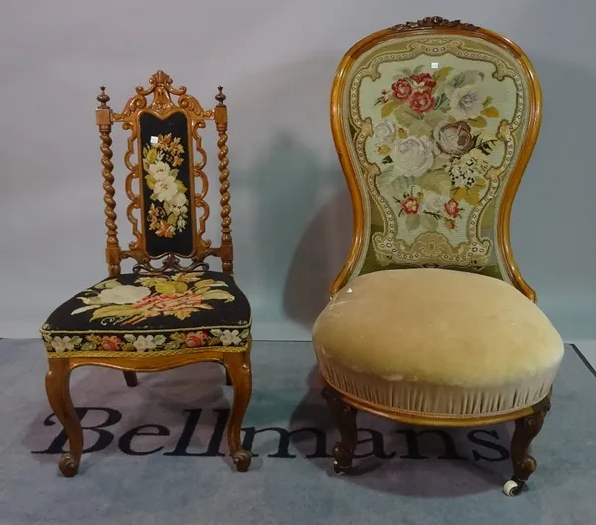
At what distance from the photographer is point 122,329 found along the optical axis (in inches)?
58.2

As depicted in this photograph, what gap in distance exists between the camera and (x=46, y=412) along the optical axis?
1896mm

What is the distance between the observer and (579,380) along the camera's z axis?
2.11 meters

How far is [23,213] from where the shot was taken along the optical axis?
2604 millimetres

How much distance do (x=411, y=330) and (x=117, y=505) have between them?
32.2 inches

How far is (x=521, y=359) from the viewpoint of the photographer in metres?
1.33

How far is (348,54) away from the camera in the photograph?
1.81 meters

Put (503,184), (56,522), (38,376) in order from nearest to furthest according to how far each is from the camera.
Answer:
1. (56,522)
2. (503,184)
3. (38,376)

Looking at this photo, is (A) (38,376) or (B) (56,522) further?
(A) (38,376)

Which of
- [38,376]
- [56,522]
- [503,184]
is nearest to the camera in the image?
[56,522]

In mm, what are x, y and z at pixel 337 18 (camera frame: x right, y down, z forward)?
(145, -900, 2264)

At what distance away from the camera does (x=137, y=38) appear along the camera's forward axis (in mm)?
2330

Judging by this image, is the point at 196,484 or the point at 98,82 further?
the point at 98,82

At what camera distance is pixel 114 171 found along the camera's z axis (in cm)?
250

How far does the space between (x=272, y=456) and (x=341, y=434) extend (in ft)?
0.76

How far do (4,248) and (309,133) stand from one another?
4.64 feet

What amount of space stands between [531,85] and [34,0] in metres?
1.83

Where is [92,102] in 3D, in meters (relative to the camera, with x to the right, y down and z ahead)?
(-0.81, -0.63, 2.43)

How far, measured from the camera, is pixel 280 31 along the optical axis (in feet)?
7.52

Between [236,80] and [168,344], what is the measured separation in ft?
4.08

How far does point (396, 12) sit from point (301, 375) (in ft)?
4.47

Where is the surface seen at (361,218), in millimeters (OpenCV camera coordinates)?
(188, -132, 1831)

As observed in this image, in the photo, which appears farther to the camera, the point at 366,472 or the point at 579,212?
the point at 579,212
